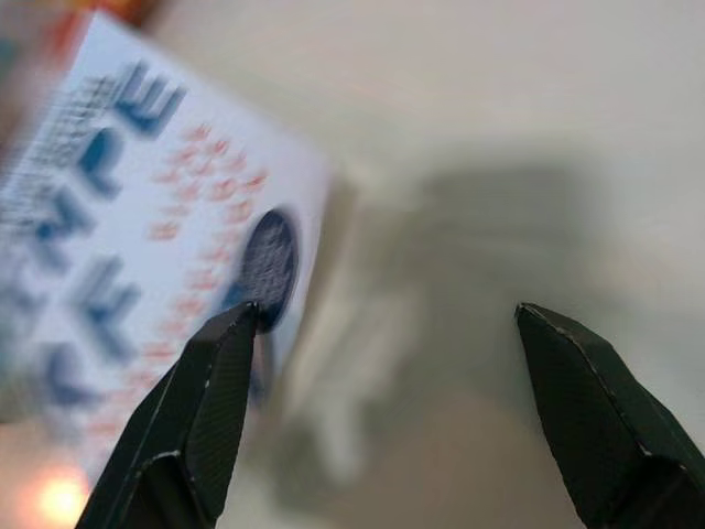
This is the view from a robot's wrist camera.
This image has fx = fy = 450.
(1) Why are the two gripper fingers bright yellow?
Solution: The gripper fingers aren't yellow; they are black.
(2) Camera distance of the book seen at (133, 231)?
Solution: 118 millimetres
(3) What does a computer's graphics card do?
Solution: It processes and produces the images that are shown on the screen.
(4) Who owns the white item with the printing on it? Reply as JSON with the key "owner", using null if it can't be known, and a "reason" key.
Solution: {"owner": null, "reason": "The photo doesn't show who owns it."}
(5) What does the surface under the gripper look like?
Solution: It is a plain, pale surface with soft shadows across it.
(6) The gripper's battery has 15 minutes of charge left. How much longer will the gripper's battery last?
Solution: 15 minutes
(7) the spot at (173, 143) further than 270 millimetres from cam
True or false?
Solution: false
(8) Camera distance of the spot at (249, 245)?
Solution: 115 millimetres
